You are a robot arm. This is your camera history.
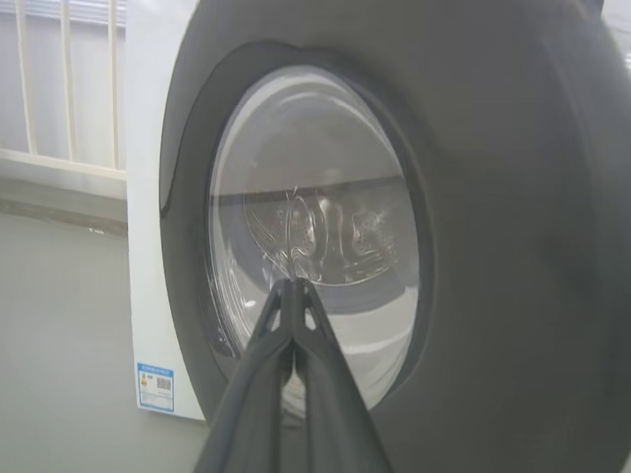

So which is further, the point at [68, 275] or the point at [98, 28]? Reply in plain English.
It would be the point at [98, 28].
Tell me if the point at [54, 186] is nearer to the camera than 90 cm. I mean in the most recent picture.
No.
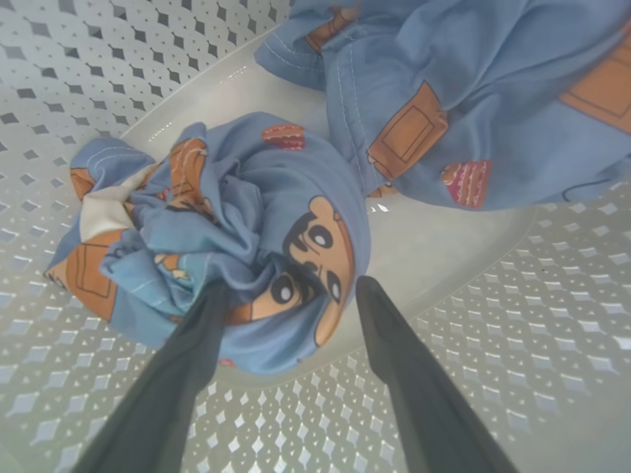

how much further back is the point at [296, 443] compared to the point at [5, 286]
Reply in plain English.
4.6 cm.
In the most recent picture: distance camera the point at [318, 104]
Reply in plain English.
18.2 cm from the camera.
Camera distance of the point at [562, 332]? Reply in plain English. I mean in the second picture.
Estimated at 14.2 cm.
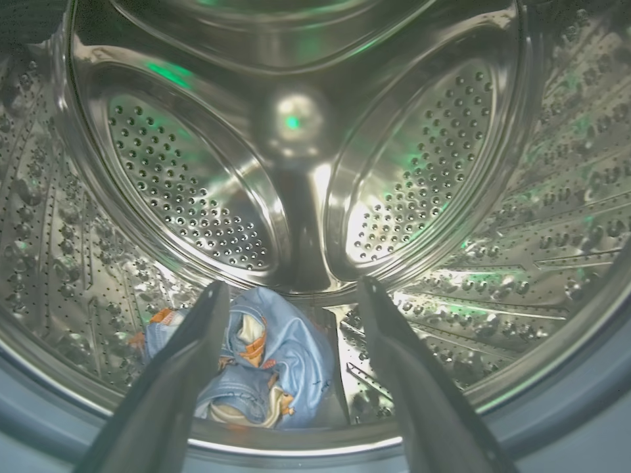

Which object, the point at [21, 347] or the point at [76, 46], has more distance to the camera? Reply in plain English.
It's the point at [76, 46].
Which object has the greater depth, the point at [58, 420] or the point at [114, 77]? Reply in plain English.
The point at [114, 77].
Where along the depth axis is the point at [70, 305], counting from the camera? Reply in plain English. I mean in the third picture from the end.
I'd estimate 86.4 cm.
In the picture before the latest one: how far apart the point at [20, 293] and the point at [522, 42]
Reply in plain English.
About 19.9 cm, straight-line.
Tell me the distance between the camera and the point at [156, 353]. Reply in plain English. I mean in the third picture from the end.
About 53.7 cm from the camera.
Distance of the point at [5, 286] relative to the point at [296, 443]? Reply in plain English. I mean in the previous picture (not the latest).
About 14.6 cm.
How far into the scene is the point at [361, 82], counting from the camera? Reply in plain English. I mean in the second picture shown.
Roughly 15.3 cm.
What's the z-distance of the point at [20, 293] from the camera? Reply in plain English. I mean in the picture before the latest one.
Approximately 11.6 cm.
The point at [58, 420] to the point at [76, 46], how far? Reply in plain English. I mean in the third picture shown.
Around 33.6 cm.
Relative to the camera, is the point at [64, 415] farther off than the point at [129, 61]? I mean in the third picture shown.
No.
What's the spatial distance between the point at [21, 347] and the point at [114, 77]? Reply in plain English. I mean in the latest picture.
It's about 29.3 cm.
